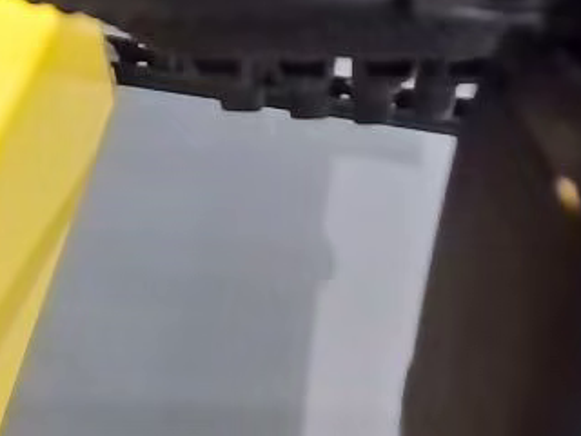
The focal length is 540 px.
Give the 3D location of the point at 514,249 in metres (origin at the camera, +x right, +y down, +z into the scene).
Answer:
(0.022, 0.003, 0.052)

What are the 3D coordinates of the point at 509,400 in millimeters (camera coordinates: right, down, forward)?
(21, 18, 53)

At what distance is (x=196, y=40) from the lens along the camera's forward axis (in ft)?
0.248

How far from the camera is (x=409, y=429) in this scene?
66 mm

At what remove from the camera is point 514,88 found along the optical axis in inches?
2.11

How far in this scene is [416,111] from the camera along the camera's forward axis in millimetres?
114

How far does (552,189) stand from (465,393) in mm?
24

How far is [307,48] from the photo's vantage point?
7.3 centimetres

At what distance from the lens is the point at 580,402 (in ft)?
0.153

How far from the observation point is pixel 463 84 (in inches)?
3.92

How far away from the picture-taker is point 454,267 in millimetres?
59

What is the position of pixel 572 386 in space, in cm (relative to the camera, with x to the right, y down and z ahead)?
(2.5, 1.5, 4.7)

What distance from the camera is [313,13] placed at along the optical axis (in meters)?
0.059
